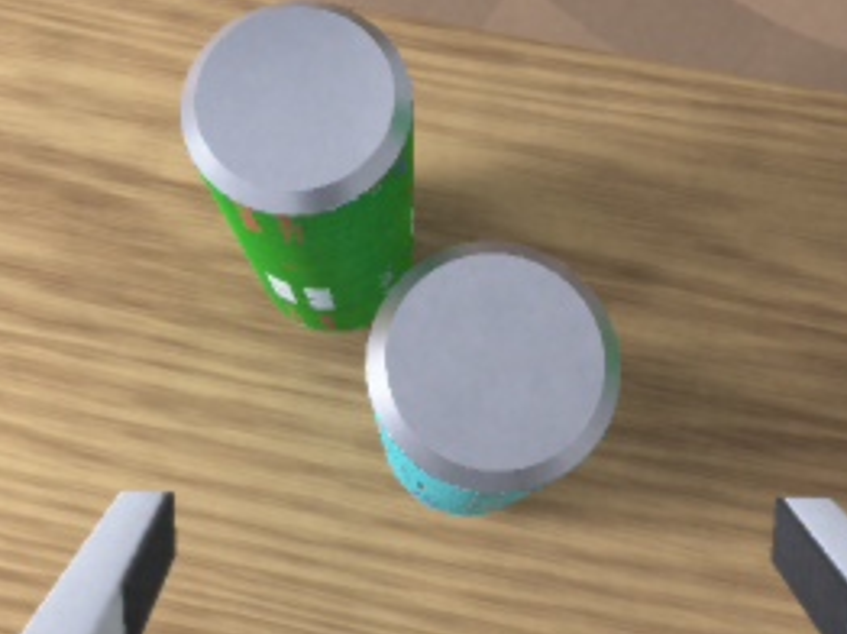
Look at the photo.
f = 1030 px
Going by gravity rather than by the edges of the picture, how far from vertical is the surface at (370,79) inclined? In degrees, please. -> 90
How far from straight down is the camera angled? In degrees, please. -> 13
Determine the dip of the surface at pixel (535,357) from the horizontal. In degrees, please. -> 0
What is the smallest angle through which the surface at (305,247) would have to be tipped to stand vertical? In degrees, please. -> 0
